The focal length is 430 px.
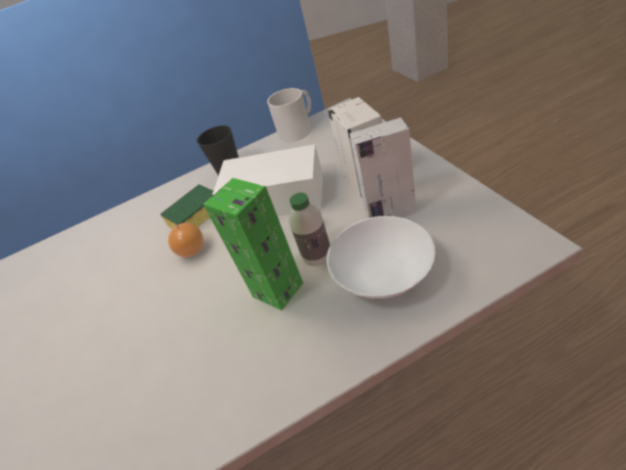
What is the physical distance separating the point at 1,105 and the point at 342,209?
34.05 inches

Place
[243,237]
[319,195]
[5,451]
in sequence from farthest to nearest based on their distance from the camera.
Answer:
[319,195] > [5,451] > [243,237]

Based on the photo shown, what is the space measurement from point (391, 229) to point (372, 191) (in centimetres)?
7.3

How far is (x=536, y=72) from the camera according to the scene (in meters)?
2.45

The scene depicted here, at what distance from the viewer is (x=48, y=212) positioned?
1.21 metres

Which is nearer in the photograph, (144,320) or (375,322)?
(375,322)

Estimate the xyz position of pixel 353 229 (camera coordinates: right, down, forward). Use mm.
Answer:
(70, -9, 729)

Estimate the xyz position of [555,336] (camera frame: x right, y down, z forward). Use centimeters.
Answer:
(75.9, 31.7, 133.3)

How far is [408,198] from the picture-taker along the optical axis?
75.6 centimetres

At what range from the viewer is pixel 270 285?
2.132 feet

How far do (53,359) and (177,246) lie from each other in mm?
282

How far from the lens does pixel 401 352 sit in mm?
594

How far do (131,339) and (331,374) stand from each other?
36.0 cm

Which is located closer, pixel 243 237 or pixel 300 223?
pixel 243 237

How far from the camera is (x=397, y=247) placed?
0.72 metres

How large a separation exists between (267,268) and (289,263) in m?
0.05

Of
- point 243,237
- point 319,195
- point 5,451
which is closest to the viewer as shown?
point 243,237

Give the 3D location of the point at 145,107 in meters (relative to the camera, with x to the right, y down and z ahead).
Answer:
(-0.459, -0.349, 1.163)

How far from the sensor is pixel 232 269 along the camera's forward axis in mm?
790

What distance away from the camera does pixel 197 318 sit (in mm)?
725

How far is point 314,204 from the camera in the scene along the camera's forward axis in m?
0.84

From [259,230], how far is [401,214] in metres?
0.30

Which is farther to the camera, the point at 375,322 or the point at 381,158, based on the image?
the point at 381,158
